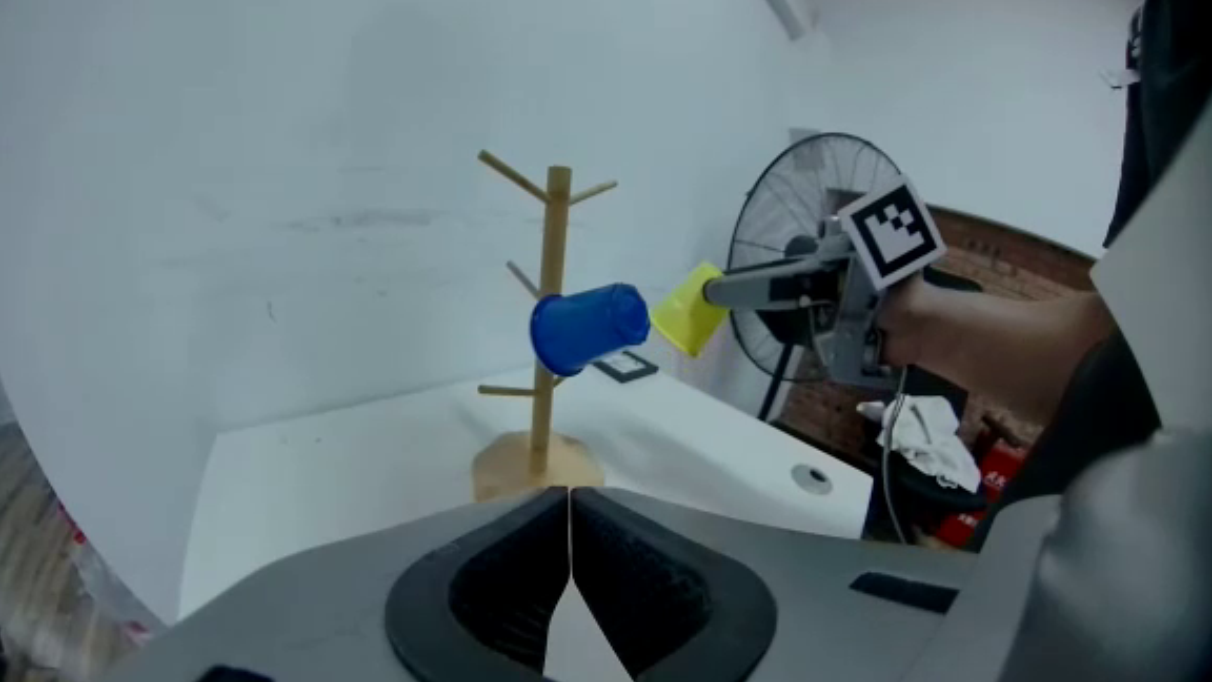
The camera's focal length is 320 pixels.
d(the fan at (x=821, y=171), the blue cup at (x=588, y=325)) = 100.0 cm
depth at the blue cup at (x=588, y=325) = 23.0 cm
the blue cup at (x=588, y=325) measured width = 4.9 cm
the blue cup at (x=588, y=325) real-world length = 9.2 cm
